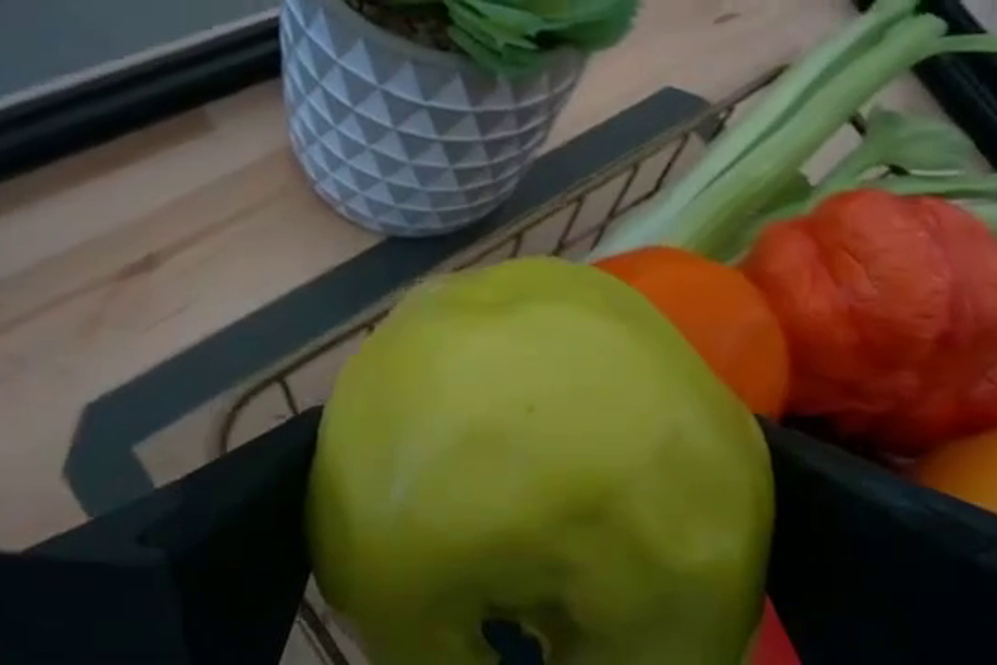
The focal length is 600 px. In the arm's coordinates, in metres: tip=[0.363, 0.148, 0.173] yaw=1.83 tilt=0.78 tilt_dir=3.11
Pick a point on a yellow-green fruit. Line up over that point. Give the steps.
Yellow-green fruit: pixel (534, 462)
Spot straight below the gripper: (537, 443)
Gap right in the picture ≈ -0.014 m
Gap up in the picture ≈ -0.011 m
Picture right, in the arm's axes = (cos(yaw), sin(yaw)) = (cos(1.83), sin(1.83)) = (-0.256, 0.967)
Picture up, in the arm's axes = (-sin(yaw), cos(yaw)) = (-0.967, -0.256)
Move = gap right · picture right + gap up · picture up = -0.014 · (-0.256, 0.967) + (-0.011) · (-0.967, -0.256) = (0.014, -0.011) m
Target = tip + move = (0.363, 0.148) + (0.014, -0.011) = (0.377, 0.137) m
Length of the move = √(0.014² + (-0.011)²) = 0.018 m
Lined up before the move (within 0.02 m)? 0.018 < 0.02, so yes
